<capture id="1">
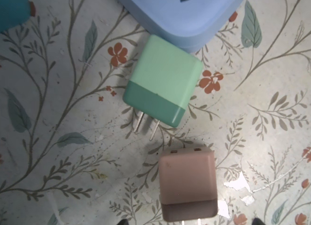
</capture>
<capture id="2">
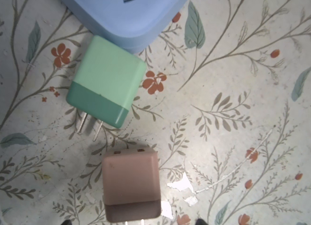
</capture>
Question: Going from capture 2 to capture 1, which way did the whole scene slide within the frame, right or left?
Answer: Right.

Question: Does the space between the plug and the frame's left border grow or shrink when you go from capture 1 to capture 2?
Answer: Shrink.

